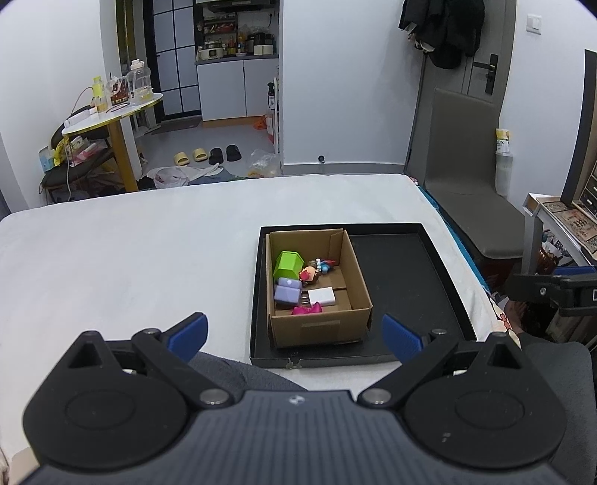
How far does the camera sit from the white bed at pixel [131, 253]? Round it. 64 cm
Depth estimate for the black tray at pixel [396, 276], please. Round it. 59 cm
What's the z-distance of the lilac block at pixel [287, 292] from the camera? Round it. 49 cm
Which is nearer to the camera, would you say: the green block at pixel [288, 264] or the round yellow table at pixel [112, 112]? The green block
